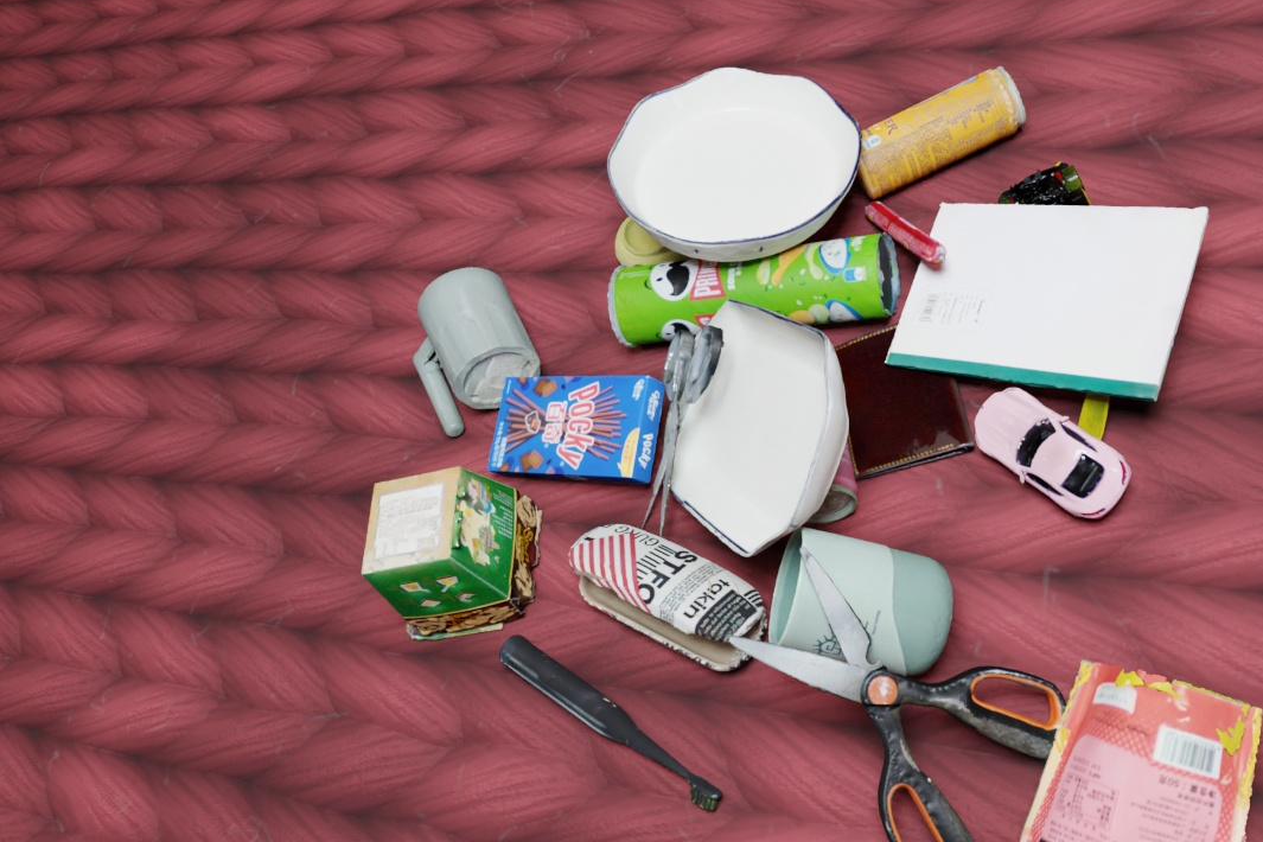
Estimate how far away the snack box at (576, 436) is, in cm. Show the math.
Opposite edges: (497, 418), (659, 430)
Real span across the line of sight ≈ 13.5 cm
Span in pixels = √((659 - 497)² + (430 - 418)²) = 162 px
Focal length ≈ 1090 px
Depth = focal length × real span / span in pixels = 1090 × 13.5 / 162 = 90.8 cm
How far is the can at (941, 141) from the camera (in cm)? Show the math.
Opposite edges: (858, 170), (1020, 93)
Real span across the line of sight ≈ 15.4 cm
Span in pixels = √((1020 - 858)² + (170 - 93)²) = 179 px
Depth = focal length × real span / span in pixels = 1090 × 15.4 / 179 = 93.8 cm
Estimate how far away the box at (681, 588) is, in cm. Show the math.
Opposite edges: (572, 544), (758, 638)
Real span across the line of sight ≈ 15.7 cm
Span in pixels = √((758 - 572)² + (638 - 544)²) = 208 px
Depth = focal length × real span / span in pixels = 1090 × 15.7 / 208 = 82.3 cm
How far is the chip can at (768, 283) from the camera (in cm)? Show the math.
Opposite edges: (608, 310), (899, 273)
Real span across the line of sight ≈ 24.4 cm
Span in pixels = √((899 - 608)² + (310 - 273)²) = 293 px
Depth = focal length × real span / span in pixels = 1090 × 24.4 / 293 = 90.8 cm
